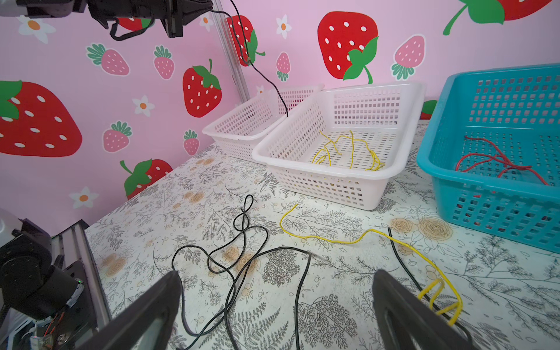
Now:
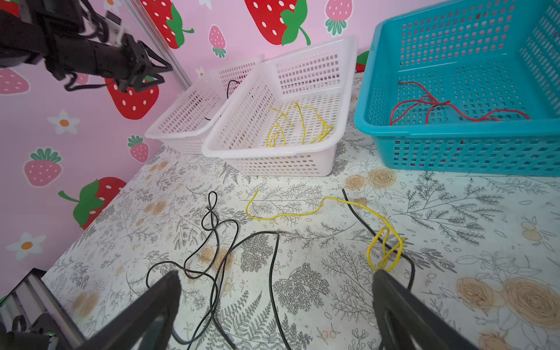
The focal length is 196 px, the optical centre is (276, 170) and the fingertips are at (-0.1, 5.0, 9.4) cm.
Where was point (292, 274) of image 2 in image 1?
[317, 301]
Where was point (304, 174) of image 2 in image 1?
[346, 202]
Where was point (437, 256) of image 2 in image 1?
[502, 339]
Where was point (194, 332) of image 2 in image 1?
[203, 327]
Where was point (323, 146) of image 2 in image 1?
[377, 176]
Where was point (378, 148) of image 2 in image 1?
[436, 196]
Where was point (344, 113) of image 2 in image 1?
[405, 150]
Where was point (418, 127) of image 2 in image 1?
[496, 179]
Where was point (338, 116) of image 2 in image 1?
[395, 153]
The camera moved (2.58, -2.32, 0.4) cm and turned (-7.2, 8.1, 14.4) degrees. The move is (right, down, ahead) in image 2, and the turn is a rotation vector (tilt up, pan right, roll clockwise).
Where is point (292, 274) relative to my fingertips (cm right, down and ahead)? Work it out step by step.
In image 1: (317, 301)
Lens distortion: small, but non-square pixels can throw off triangulation
Depth ~ 27.1 cm
Right of the camera ~ 2.3 cm
Down from the camera ~ 13.4 cm
Offset = (right, down, depth) - fingertips = (2.3, 13.4, 27.1) - (-0.1, 5.0, 9.4) = (2.4, 8.4, 17.7) cm
Would closing now pinch that exact spot? no
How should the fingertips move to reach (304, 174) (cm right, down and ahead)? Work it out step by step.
In image 1: (346, 202)
Lens distortion: small
Without the rotation = (346, 202) rotated by (7.2, -8.1, -14.4) degrees = (318, 162)
Shift in x = 318 - 304 = 14 px
Pixels from centre = 318 - 276 = 42 px
Depth = (focal length * move right - pixels from centre * move ahead) / shift = (196 * 2.58 - 42 * 0.4) / 14 = (505.68 - 16.8) / 14 = 488.88 / 14 = 34.9 cm
Right of the camera = (x - centre x) * depth / focal length = (304 - 276) * 34.9 / 196 = 5.0 cm
Down from the camera = (y - centre y) * depth / focal length = (174 - 170) * 34.9 / 196 = 0.7 cm
Offset = (right, down, depth) - fingertips = (5.0, 0.7, 34.9) - (-0.1, 5.0, 9.4) = (5.1, -4.3, 25.5) cm
Would closing now pinch that exact spot? no
